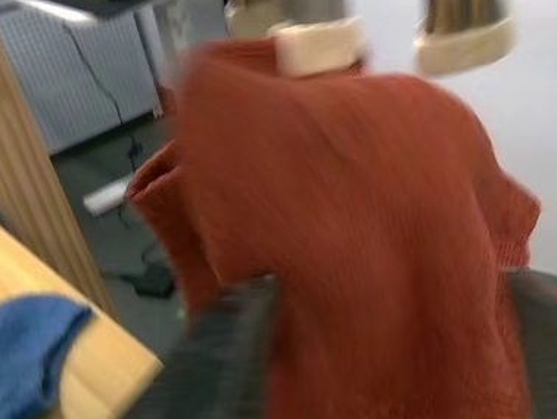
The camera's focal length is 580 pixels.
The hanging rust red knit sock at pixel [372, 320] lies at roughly 100 mm from the camera.
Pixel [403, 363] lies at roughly 100 mm from the camera.
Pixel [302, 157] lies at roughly 100 mm from the camera.
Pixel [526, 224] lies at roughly 126 mm from the camera.
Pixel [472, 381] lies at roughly 97 mm from the camera.
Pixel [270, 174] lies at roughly 100 mm from the camera.
